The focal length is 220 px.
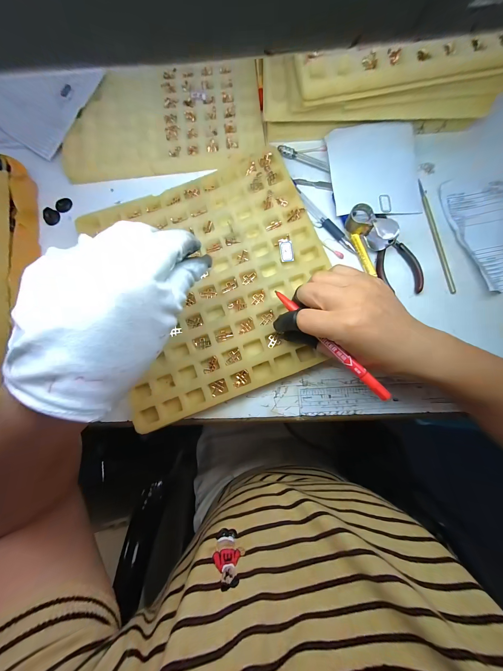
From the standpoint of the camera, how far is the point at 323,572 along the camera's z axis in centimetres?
16.9

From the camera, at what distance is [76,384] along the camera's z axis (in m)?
0.109

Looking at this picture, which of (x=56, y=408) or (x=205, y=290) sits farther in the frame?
(x=205, y=290)

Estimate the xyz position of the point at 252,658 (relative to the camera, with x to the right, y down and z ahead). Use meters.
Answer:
(0.000, 0.189, 0.131)

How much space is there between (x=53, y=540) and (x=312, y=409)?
0.245 metres

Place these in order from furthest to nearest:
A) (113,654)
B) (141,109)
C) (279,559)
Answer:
(141,109) → (279,559) → (113,654)

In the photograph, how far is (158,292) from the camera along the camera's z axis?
0.407 ft

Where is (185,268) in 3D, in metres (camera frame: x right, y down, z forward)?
(-0.046, -0.046, 0.155)

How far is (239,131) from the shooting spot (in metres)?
0.291

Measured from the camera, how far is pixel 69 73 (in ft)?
0.969

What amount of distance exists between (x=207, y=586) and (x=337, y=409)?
0.587 ft

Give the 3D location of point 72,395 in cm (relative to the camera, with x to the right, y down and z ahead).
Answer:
(-8.6, 2.9, 10.8)

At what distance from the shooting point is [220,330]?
253 millimetres

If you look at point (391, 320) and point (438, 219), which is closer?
point (391, 320)

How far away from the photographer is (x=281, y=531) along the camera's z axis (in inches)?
7.79

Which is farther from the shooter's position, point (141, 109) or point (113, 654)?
point (141, 109)

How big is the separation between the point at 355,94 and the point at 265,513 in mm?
415

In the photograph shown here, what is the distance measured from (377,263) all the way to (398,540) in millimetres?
266

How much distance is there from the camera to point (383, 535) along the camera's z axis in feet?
0.611

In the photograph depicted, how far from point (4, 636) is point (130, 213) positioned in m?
0.349

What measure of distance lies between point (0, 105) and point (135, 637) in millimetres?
609

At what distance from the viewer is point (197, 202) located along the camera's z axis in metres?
0.274

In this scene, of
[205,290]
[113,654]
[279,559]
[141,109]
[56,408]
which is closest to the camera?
[56,408]
